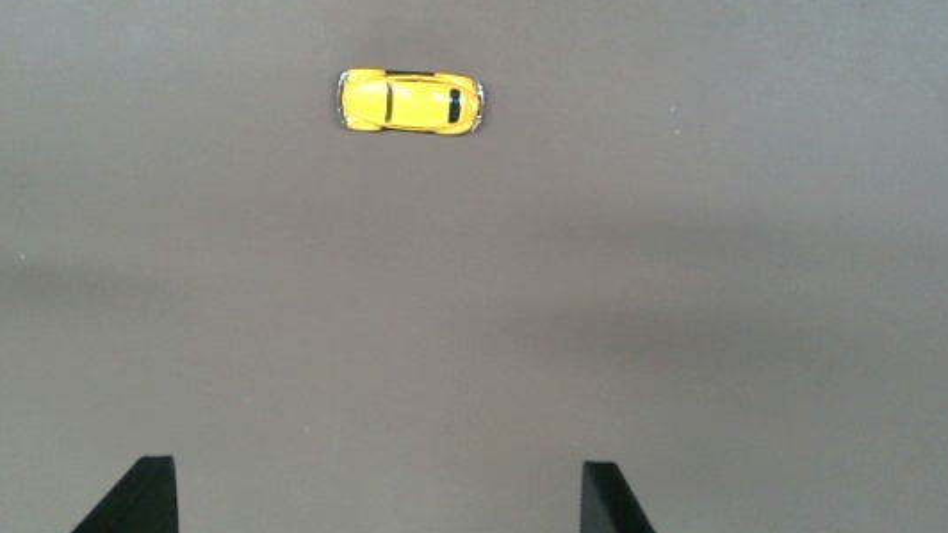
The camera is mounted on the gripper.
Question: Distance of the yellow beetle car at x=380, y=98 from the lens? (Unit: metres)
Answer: 0.511 metres.

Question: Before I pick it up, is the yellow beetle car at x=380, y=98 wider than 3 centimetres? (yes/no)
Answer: Yes.

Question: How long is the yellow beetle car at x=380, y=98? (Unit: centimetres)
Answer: 11.1 centimetres.

